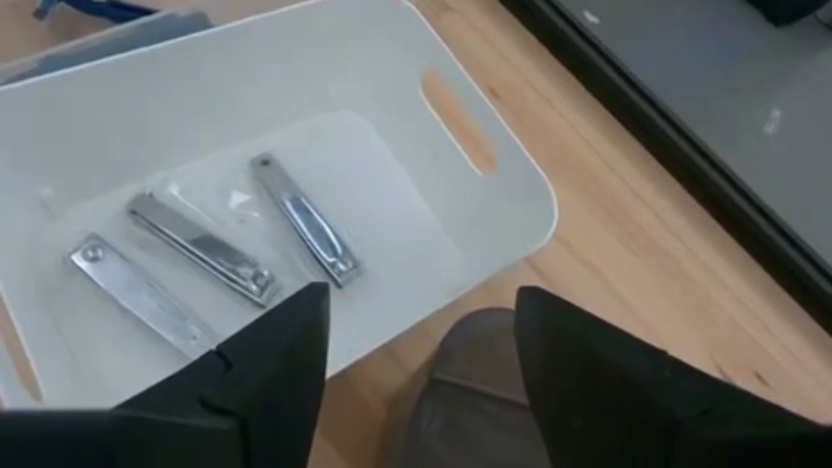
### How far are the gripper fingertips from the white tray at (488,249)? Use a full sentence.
Distance from the claw tips to the white tray at (488,249) is estimated at 5.3 in.

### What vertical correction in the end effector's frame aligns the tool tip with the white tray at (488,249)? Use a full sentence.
The gripper's vertical error to the white tray at (488,249), expressed in its own frame, is 1.7 in down.

